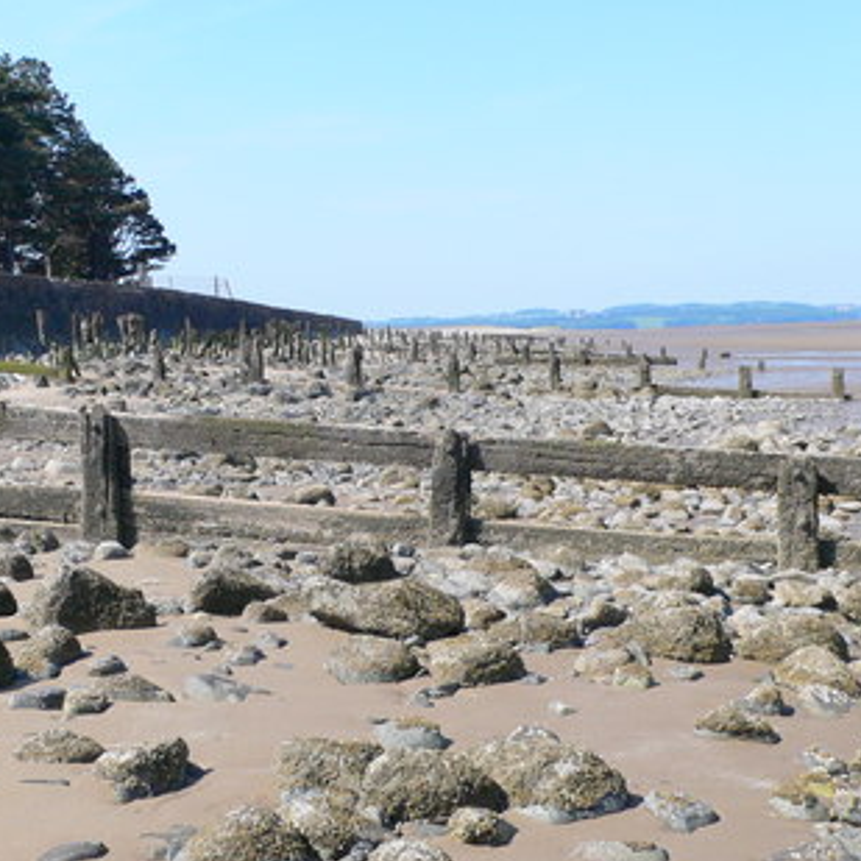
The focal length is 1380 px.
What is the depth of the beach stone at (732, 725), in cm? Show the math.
Opposite edges: (694, 726), (780, 737)
True size ≈ 37.5 cm
Size in the image = √((780 − 694)² + (737 − 726)²) = 87 px
Depth = focal length × true size / size in the image = 1380 × 37.5 / 87 = 594.8 cm
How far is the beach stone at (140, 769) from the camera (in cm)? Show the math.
Opposite edges: (100, 778), (192, 760)
True size ≈ 35.6 cm
Size in the image = √((192 − 100)² + (778 − 760)²) = 94 px
Depth = focal length × true size / size in the image = 1380 × 35.6 / 94 = 522.6 cm
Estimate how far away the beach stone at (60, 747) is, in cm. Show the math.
Opposite edges: (17, 749), (104, 748)
True size ≈ 35.1 cm
Size in the image = √((104 − 17)² + (749 − 748)²) = 87 px
Depth = focal length × true size / size in the image = 1380 × 35.1 / 87 = 556.8 cm
